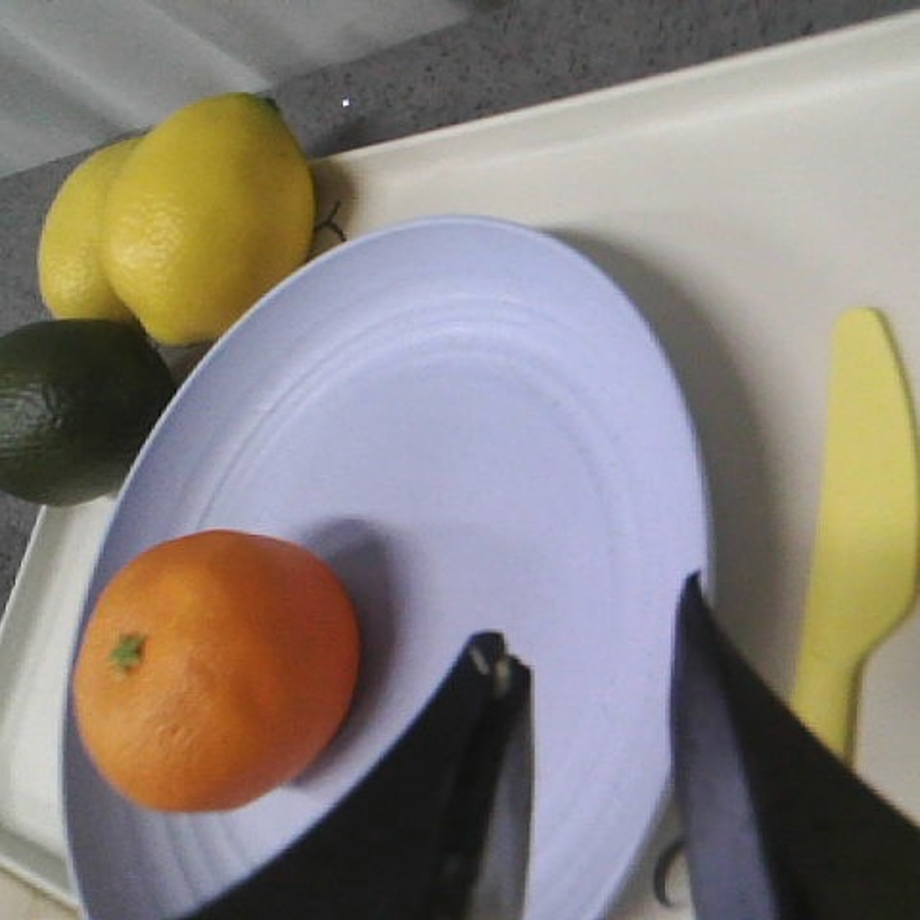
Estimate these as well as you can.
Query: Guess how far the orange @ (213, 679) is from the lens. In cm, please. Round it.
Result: 22 centimetres or so.
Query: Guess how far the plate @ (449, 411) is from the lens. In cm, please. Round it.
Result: 28 centimetres or so.
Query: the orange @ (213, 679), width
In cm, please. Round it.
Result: Roughly 7 centimetres.
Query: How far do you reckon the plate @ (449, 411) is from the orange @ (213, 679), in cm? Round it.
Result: Roughly 10 centimetres in a straight line.
